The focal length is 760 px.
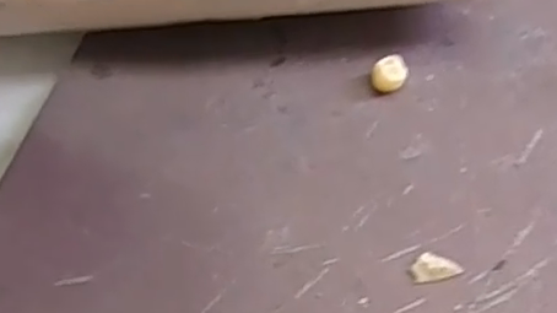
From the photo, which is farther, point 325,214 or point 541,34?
point 541,34

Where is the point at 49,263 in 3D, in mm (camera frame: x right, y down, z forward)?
(-55, 26, 181)

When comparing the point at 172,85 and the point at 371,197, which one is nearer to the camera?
the point at 371,197

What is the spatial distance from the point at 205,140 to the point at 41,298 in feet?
0.195

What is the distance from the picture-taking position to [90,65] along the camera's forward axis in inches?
8.53

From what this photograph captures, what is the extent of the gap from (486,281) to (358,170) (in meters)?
0.043

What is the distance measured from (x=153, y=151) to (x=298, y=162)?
0.038 metres

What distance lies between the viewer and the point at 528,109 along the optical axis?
0.212 metres

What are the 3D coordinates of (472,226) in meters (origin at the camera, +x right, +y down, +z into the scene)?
(0.048, 0.017, 0.189)

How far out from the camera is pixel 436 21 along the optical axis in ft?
0.756

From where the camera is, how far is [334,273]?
0.182 m

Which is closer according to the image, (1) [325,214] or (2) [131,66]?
(1) [325,214]

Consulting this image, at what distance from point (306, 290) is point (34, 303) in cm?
6.3

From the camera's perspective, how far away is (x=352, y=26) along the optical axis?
228 mm

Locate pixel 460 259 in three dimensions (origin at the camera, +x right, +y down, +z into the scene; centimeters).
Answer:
(4.3, 2.5, 18.4)

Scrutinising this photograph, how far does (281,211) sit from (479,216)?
49mm

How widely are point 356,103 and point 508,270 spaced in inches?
2.42

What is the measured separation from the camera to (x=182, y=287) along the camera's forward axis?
180 millimetres

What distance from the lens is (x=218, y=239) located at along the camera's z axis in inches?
7.37

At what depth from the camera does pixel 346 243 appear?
7.35 inches

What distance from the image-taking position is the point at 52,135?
0.202 m
